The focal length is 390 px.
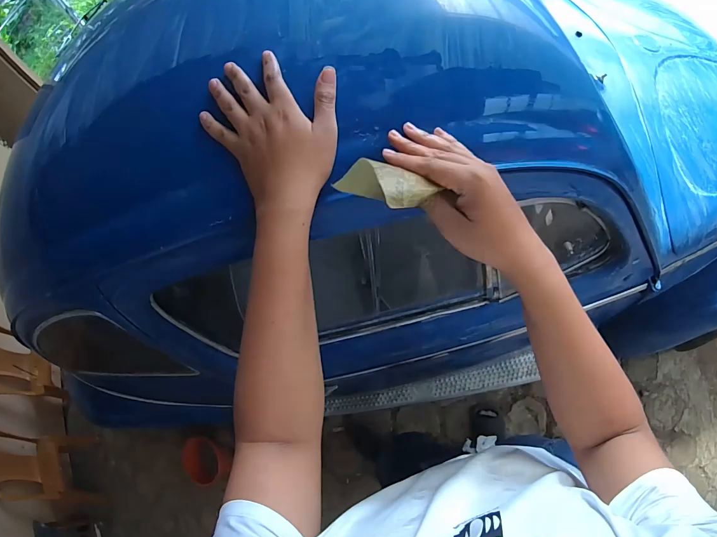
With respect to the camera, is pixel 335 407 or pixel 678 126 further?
pixel 335 407

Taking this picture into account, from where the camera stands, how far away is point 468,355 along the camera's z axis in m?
0.787

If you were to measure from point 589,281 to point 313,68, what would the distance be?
606mm

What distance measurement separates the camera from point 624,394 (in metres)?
0.315

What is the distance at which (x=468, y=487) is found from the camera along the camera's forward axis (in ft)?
1.104

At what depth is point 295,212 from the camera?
0.347 metres

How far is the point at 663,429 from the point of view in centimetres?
108.4

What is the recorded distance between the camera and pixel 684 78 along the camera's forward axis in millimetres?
651

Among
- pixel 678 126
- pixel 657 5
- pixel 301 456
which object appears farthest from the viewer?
pixel 657 5

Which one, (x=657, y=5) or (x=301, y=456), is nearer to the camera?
(x=301, y=456)

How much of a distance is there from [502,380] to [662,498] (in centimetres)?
109.7

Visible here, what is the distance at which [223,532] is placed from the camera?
260mm

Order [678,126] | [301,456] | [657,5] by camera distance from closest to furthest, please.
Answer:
[301,456]
[678,126]
[657,5]

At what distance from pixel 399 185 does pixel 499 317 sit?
46.8 centimetres

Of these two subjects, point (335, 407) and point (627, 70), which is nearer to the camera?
point (627, 70)

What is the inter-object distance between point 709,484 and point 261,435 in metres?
1.731

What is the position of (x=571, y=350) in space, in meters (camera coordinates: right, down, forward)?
(0.196, 0.079, 0.321)

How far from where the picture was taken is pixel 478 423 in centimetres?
134.9

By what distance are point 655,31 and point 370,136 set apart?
1.028m

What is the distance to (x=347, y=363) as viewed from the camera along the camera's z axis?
2.461 ft

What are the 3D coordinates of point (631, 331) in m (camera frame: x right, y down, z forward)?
(0.898, 0.223, 1.061)

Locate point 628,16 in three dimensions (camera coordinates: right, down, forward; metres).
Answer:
(0.730, -0.732, 0.736)

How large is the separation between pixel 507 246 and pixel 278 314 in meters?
0.212
